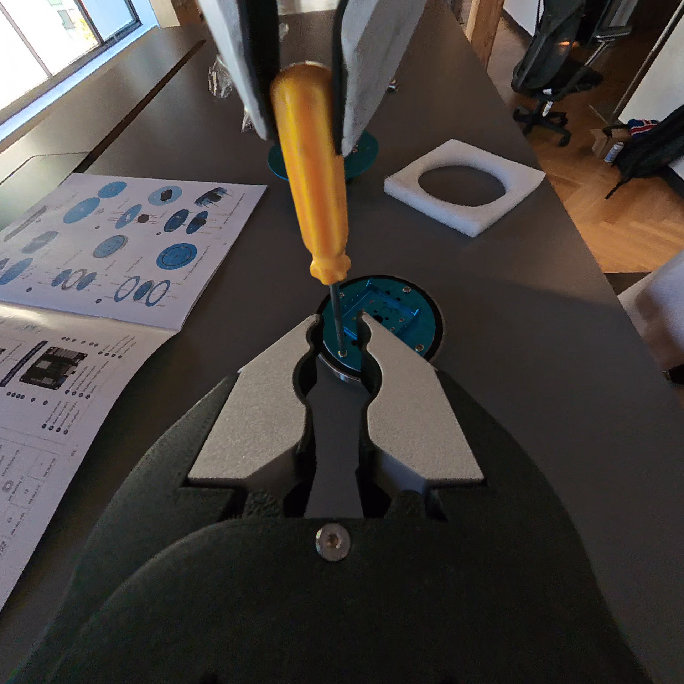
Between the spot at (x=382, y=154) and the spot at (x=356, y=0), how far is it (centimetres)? Close to 35.5 centimetres.
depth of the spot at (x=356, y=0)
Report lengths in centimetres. Somewhere near 5.4 centimetres.
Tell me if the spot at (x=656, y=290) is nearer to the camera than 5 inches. no
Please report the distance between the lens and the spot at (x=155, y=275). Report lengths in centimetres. The camera is 27.2 centimetres from the spot at (x=155, y=275).
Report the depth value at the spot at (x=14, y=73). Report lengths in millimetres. 2937 millimetres, roughly.
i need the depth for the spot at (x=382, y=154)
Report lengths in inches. I'd estimate 14.2 inches.
